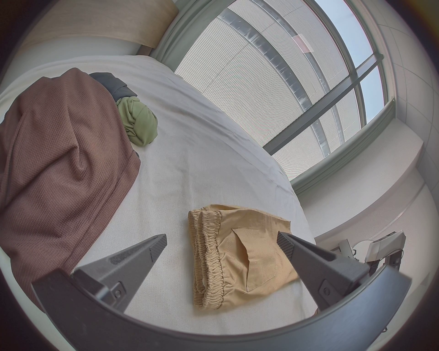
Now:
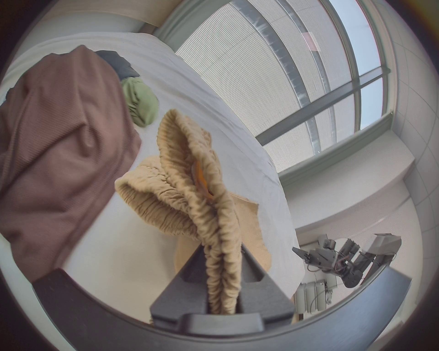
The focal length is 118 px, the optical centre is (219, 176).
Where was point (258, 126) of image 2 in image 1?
[265, 136]
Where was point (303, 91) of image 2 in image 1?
[304, 95]
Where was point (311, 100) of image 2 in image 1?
[312, 102]
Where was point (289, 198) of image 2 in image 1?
[305, 206]
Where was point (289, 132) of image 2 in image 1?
[296, 138]
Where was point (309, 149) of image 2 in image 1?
[318, 153]
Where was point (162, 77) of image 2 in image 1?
[162, 96]
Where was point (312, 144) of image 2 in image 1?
[321, 147]
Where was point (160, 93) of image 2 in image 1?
[160, 111]
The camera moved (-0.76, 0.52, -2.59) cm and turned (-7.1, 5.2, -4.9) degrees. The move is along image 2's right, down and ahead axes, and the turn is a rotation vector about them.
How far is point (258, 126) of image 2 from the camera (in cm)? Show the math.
Match in image 1: (265, 136)
Lens distortion: small
With the camera's turn undone = (265, 136) rotated by (7.1, -5.2, 4.9) degrees = (259, 124)
Disparity in y = 124 - 126 = -2 px, too small to triangulate
Estimated depth ≈ 137.4 cm
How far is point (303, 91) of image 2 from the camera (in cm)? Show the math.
Match in image 1: (304, 95)
Lens distortion: too large to triangulate
Estimated depth ≈ 97.8 cm
